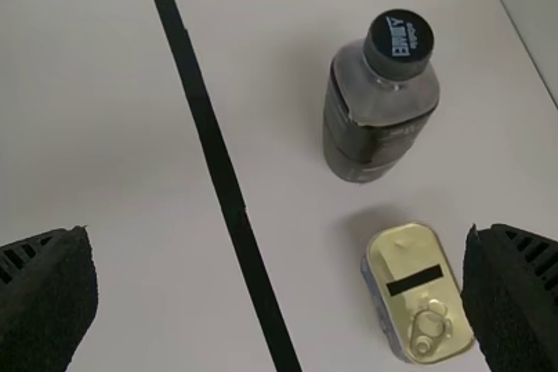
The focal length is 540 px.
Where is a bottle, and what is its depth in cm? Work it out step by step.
Pixel: (373, 119)
Edges: (326, 88), (437, 104)
Apparent size = √((437 - 326)² + (104 - 88)²) = 112 px
Real size ≈ 7.5 cm
Distance = focal length × real size / apparent size = 540 × 7.5 / 112 = 36.2 cm
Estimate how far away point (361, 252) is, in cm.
44.4
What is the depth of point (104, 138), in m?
0.455
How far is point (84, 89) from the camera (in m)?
0.468
